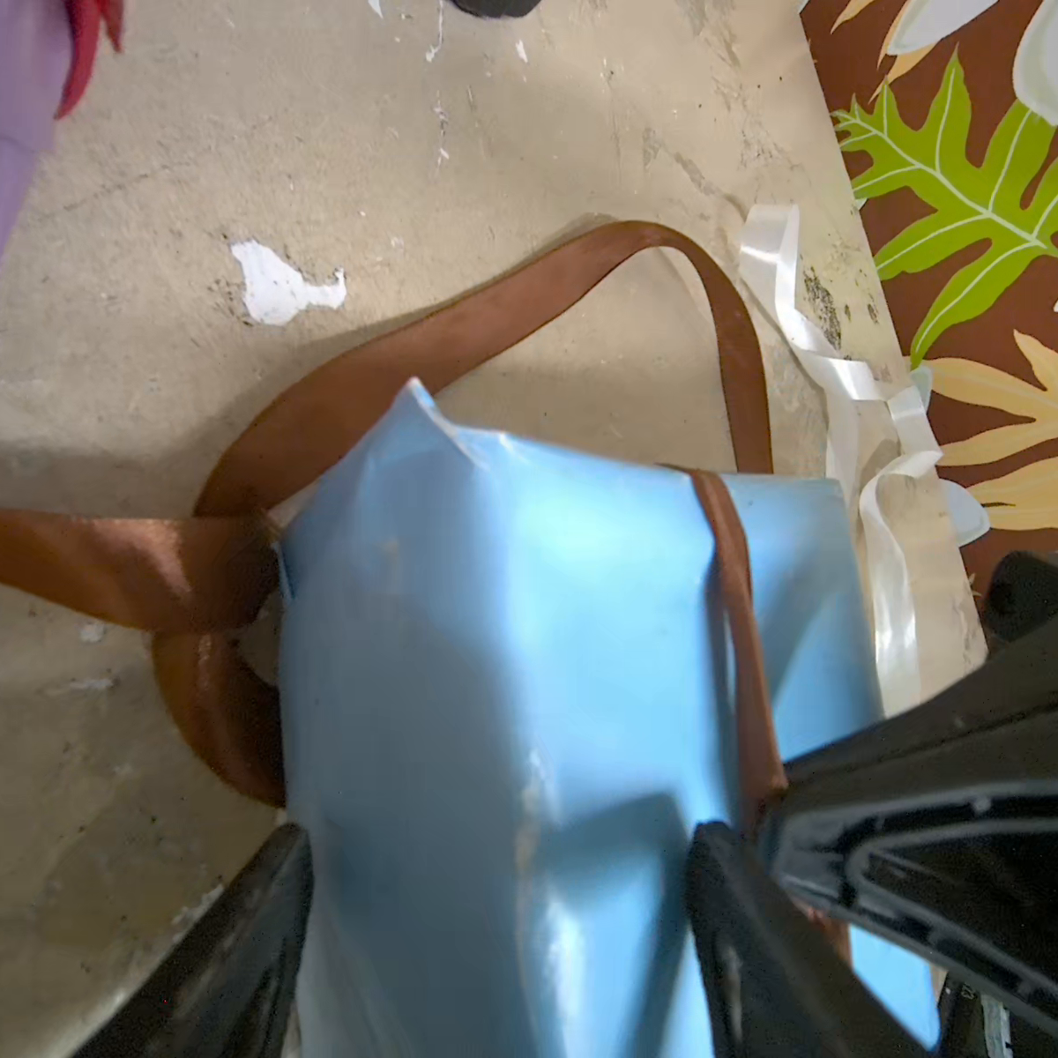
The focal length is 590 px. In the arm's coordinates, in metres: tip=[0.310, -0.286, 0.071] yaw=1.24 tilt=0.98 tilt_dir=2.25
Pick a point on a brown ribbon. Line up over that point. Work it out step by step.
Brown ribbon: at (179, 578)
Where the gripper would land: (507, 859)
Gap right in the image ~ -0.046 m
Gap up in the image ~ 0.047 m
Image right, in the arm's axes = (cos(yaw), sin(yaw)) = (cos(1.24), sin(1.24)) = (0.325, 0.946)
Image up, in the arm's axes = (-sin(yaw), cos(yaw)) = (-0.946, 0.325)
Move = gap right * image right + gap up * image up = -0.046 * (0.325, 0.946) + 0.047 * (-0.946, 0.325) = (-0.059, -0.028) m
Target = tip + move = (0.310, -0.286) + (-0.059, -0.028) = (0.251, -0.314) m
Distance to move = sqrt((-0.059)**2 + (-0.028)**2) = 0.065 m
Lined up before moving (within 0.02 m)? 0.065 >= 0.02, so no
